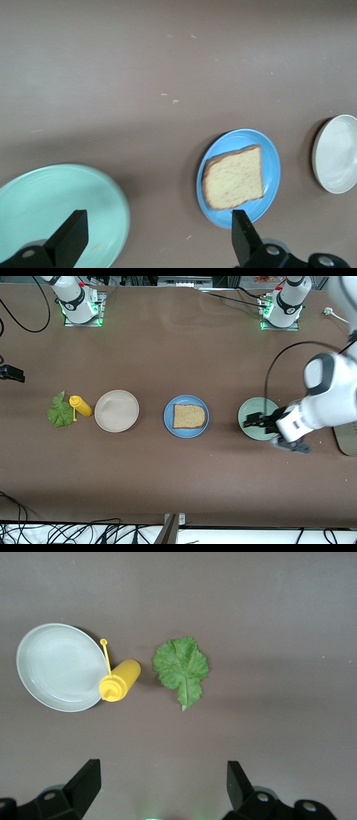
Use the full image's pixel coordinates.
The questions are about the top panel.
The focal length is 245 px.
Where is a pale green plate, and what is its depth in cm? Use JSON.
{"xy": [34, 208], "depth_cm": 34.9}
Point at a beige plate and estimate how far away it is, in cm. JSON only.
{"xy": [340, 153], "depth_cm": 62.3}
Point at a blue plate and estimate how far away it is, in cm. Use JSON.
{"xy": [269, 157], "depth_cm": 50.6}
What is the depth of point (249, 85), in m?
0.495
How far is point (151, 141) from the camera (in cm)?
42.0
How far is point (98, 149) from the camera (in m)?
0.385
